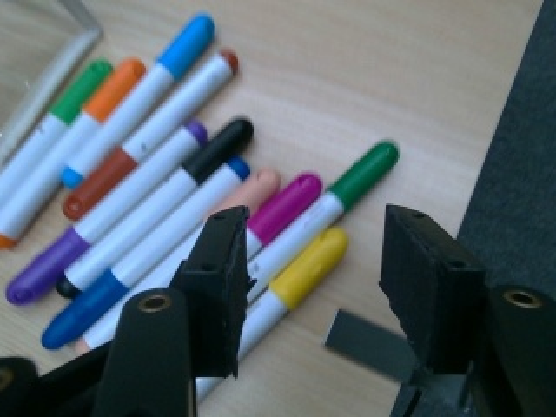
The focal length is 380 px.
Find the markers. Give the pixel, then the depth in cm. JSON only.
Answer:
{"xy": [178, 183], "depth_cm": 20.7}

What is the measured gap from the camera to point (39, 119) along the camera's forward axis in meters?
0.236

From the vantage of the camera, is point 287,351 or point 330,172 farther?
point 330,172

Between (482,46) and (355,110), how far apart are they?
0.312 feet

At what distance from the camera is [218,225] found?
9.5 cm

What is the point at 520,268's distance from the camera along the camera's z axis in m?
0.827

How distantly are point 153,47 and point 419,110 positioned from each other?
17.7 cm

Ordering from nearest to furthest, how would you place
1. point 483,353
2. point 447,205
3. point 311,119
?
point 483,353, point 447,205, point 311,119

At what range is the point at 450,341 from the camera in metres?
0.072

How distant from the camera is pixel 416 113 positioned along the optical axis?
0.227 m

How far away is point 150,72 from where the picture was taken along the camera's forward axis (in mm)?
229

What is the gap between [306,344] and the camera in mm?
192

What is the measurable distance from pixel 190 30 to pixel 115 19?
0.065 meters

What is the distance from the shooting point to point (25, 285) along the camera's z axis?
0.193m

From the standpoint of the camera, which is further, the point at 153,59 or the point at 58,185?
the point at 153,59

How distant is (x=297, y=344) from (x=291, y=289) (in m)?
0.030

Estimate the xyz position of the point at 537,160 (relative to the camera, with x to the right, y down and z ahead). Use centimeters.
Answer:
(63.0, -11.6, 89.9)

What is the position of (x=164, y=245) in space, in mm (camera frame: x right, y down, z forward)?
(-59, 20, 199)
